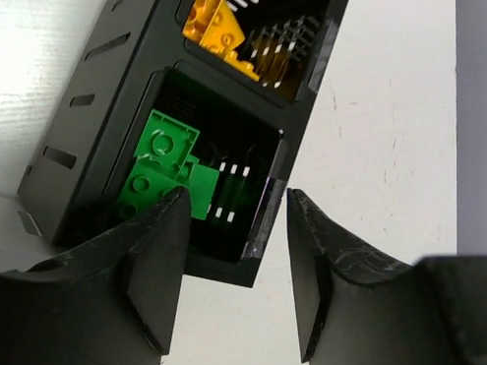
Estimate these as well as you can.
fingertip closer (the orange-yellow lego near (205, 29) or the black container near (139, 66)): The black container.
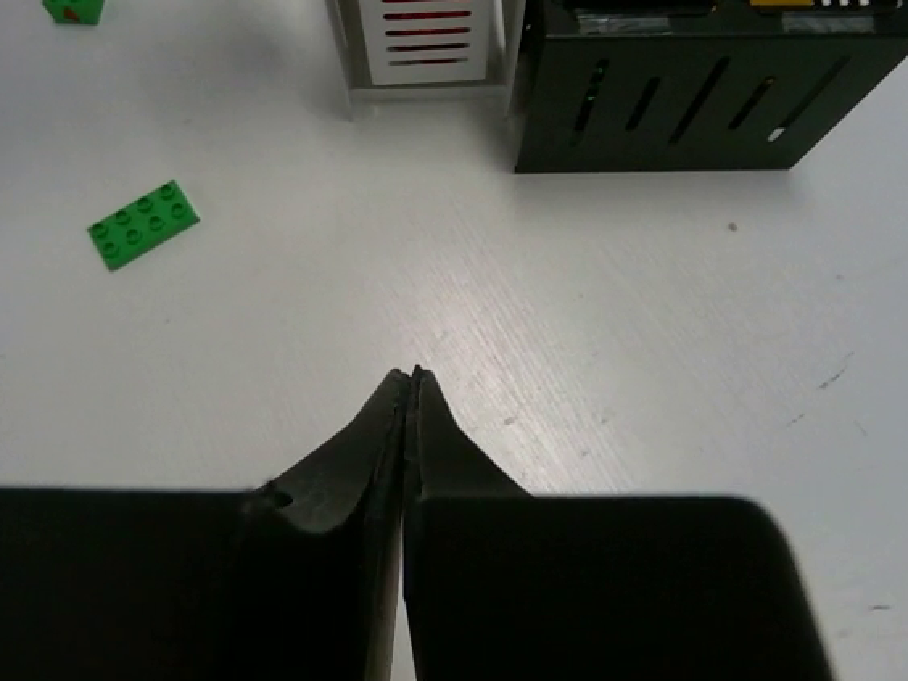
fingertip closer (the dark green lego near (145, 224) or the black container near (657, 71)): The black container.
